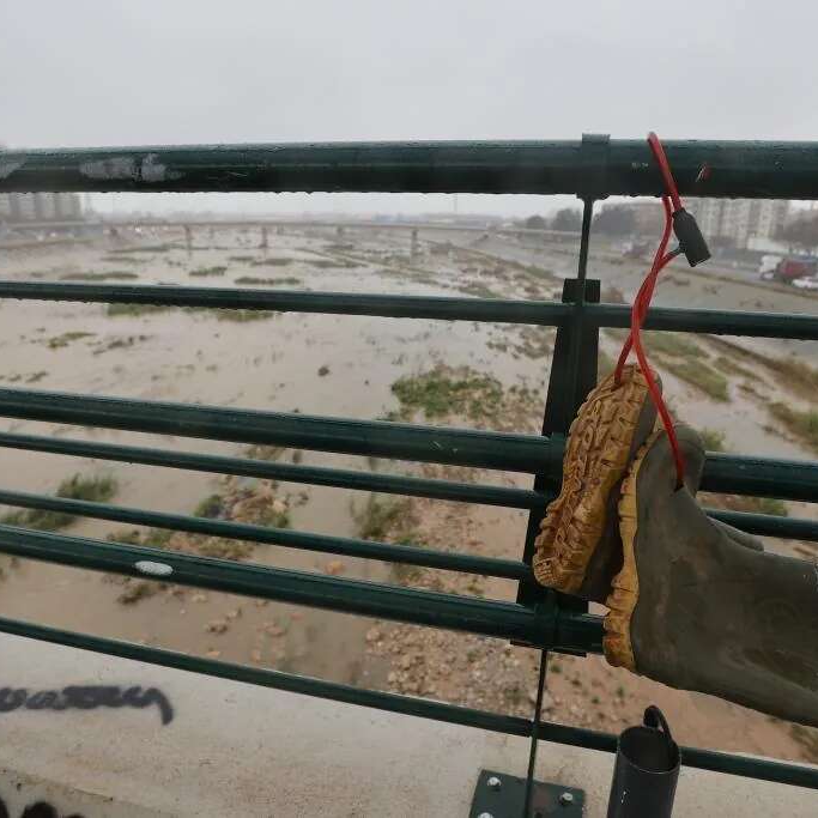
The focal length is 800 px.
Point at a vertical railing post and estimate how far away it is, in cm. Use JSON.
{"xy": [565, 394], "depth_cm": 88.0}
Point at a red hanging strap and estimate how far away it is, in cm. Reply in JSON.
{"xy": [646, 306], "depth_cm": 76.5}
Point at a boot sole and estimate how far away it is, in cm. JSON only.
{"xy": [626, 574], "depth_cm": 73.2}
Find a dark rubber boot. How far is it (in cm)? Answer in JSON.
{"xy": [729, 607], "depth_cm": 75.4}
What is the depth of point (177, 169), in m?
0.910
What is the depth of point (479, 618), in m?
0.949
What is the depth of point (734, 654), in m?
0.755
